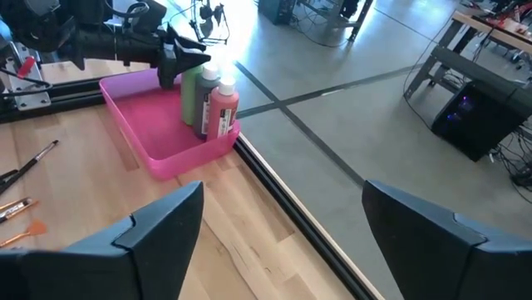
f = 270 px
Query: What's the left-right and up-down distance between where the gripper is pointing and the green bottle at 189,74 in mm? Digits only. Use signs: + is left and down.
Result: (151, -6)
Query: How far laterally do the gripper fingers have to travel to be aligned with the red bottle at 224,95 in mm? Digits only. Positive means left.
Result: 79
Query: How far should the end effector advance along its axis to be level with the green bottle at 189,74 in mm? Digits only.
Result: 419
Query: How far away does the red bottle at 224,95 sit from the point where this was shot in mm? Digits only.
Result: 465
